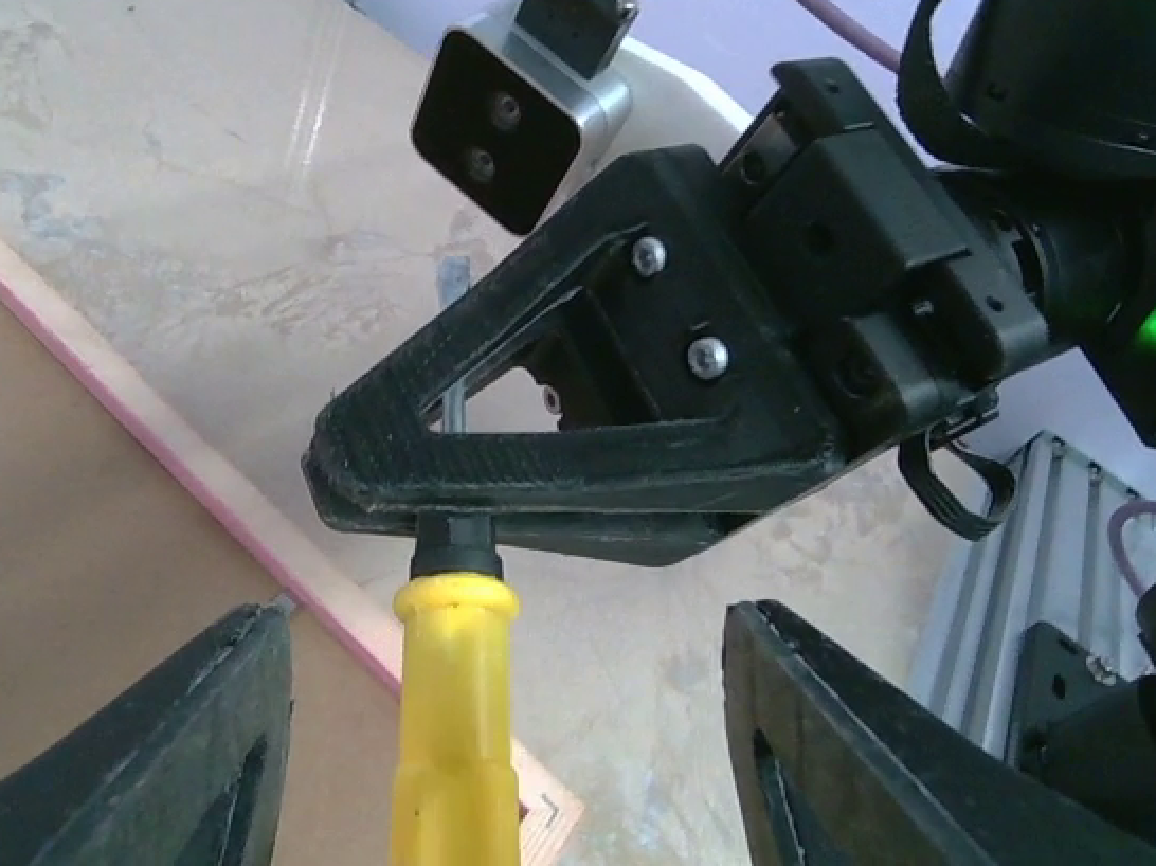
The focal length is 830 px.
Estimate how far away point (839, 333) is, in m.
0.13
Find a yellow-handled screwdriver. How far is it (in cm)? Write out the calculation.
Position in the image: (452, 697)
Edge pixels: (403, 690), (509, 690)
Size in the image = 509 - 403 = 106 px
Actual size: about 1.5 cm
Distance from the camera = focal length * actual size / size in the image = 830 * 1.5 / 106 = 11.7 cm
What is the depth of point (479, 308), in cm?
14.1
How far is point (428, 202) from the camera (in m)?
0.54
